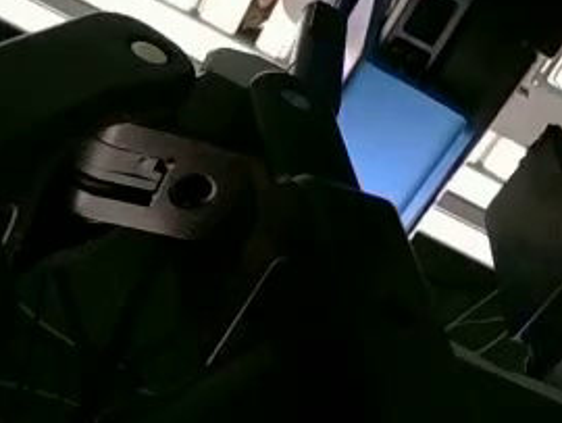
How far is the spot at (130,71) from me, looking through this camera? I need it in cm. Somewhere near 10.2 centimetres.
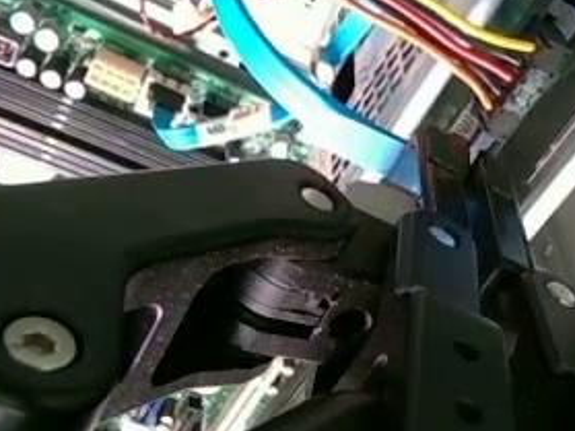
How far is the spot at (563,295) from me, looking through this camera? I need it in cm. Somewhere near 12.3 centimetres.
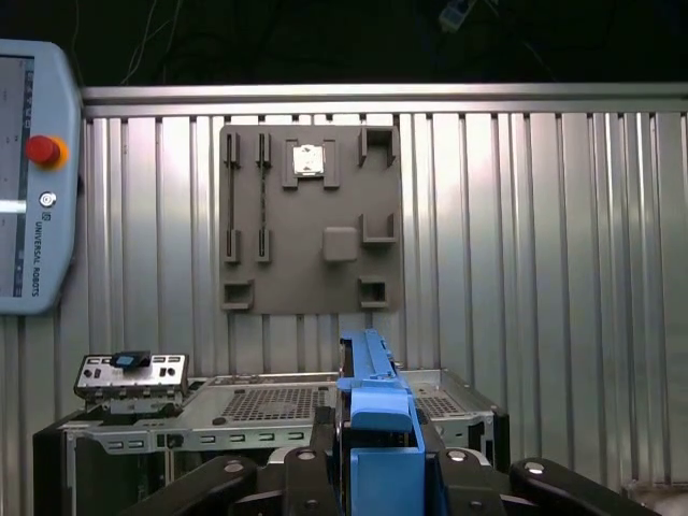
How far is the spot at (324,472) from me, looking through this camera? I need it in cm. Somewhere near 9.9 centimetres.
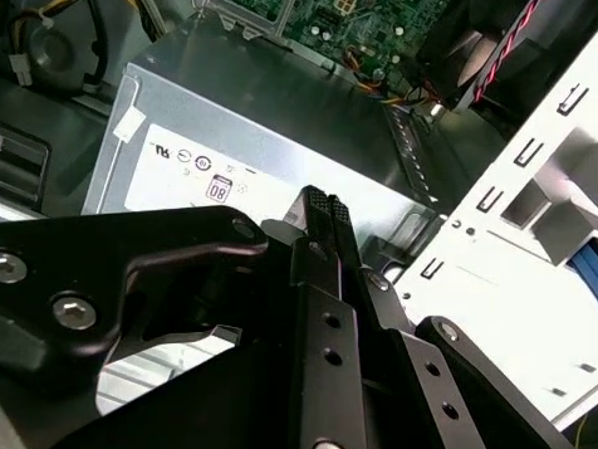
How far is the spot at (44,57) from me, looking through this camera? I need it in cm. Somewhere near 33.2 centimetres.
